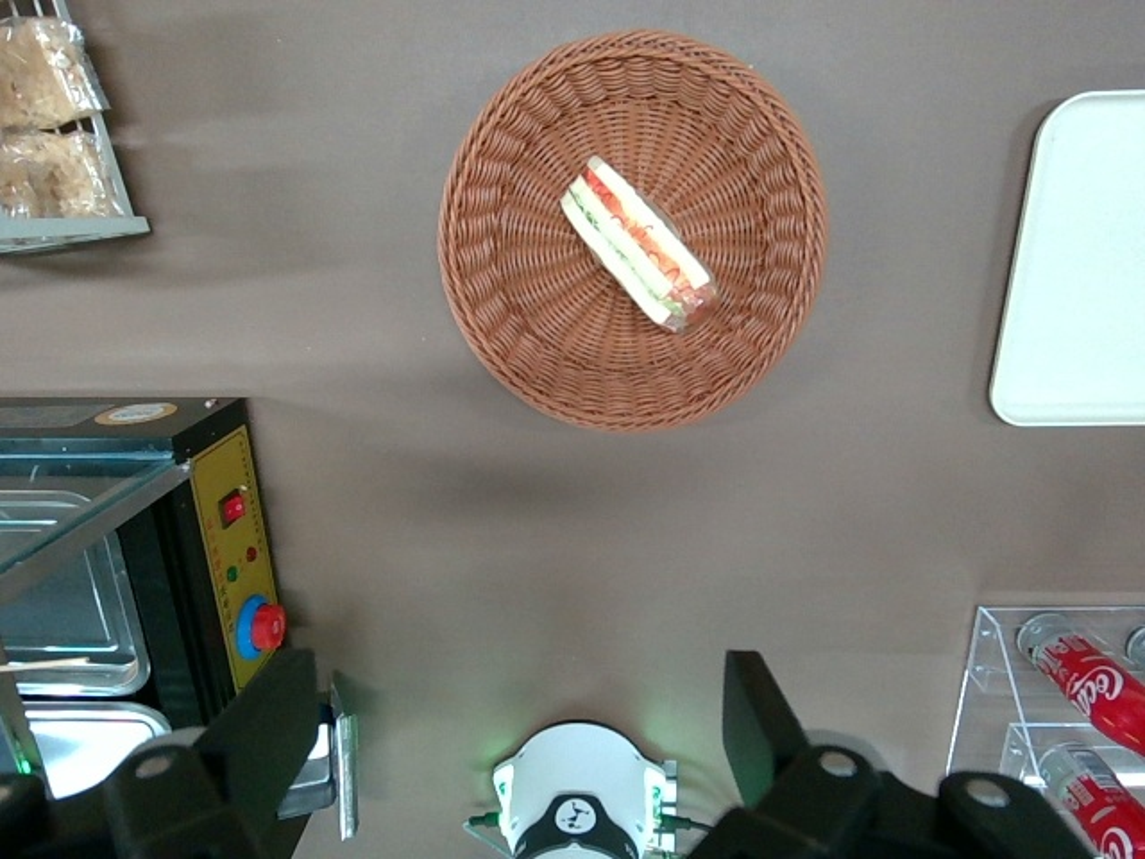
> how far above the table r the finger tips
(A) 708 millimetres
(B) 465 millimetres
B
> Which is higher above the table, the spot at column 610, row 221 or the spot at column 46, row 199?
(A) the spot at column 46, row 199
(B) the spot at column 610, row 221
B
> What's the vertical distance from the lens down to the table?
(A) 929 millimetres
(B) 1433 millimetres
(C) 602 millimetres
C
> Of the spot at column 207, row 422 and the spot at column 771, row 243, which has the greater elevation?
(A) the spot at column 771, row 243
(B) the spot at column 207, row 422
B
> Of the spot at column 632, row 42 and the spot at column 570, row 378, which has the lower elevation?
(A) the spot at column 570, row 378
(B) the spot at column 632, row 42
A
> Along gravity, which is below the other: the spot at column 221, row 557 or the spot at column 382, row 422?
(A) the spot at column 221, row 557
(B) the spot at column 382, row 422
B
